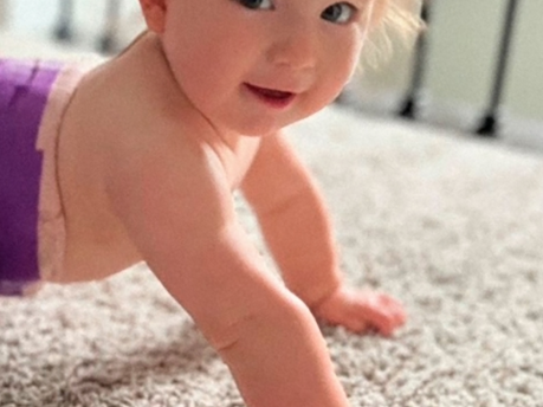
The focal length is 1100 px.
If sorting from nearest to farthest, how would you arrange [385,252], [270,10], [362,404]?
[270,10] → [362,404] → [385,252]

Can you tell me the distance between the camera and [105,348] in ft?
2.51

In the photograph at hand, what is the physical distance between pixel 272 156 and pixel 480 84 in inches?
76.1

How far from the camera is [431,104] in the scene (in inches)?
62.1

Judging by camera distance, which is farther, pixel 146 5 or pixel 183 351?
pixel 183 351

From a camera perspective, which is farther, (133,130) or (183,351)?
(183,351)

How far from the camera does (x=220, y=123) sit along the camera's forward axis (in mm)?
640

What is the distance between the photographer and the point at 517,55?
2.58 meters

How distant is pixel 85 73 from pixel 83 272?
0.13m

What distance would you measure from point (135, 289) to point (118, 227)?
19 cm

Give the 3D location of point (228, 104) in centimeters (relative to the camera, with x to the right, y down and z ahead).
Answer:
(-2, -6, 62)

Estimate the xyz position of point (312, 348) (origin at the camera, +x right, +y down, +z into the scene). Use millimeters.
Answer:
(21, 78, 609)

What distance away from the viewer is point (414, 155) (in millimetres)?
1310

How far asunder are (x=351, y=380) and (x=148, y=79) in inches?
10.1

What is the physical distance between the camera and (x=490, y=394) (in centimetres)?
76

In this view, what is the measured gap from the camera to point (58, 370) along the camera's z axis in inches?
28.4

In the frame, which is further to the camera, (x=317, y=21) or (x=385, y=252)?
(x=385, y=252)

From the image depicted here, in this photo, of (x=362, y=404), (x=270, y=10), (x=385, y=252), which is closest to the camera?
(x=270, y=10)

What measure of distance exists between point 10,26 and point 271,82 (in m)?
1.31

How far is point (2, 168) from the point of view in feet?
2.17

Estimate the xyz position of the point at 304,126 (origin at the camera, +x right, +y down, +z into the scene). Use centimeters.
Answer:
(4, -10, 137)

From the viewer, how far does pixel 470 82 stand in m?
2.66

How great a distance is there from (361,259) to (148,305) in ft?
0.71
